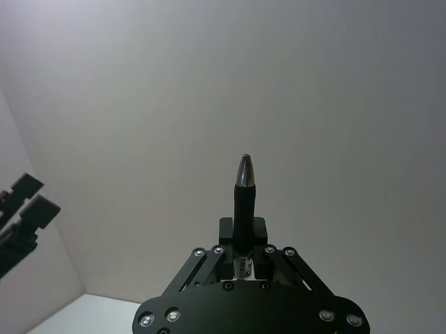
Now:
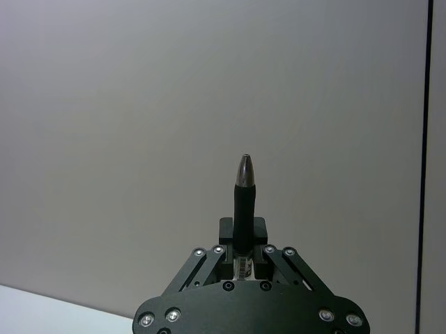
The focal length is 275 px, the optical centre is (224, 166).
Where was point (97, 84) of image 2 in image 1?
[149, 120]
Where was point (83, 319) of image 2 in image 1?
hidden
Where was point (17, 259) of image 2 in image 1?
[123, 277]
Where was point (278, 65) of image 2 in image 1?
[300, 59]
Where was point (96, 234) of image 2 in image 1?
[177, 247]
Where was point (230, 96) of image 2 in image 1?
[262, 101]
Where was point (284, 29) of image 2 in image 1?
[297, 24]
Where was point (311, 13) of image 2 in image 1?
[320, 0]
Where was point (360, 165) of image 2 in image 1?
[410, 137]
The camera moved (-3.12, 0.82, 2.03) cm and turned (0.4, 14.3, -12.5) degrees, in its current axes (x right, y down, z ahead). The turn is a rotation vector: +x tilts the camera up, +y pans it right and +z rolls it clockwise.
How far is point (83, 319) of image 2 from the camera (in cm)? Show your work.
In image 1: hidden, so can't triangulate
Depth ~ 48.4 cm
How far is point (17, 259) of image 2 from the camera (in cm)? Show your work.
In image 1: (123, 277)
Lens distortion: small
Corrected for the turn = (123, 277) rotated by (-0.4, -14.3, 12.5) degrees = (8, 260)
Shift in x = 8 - 17 = -9 px, too small to triangulate
Depth ~ 57.6 cm
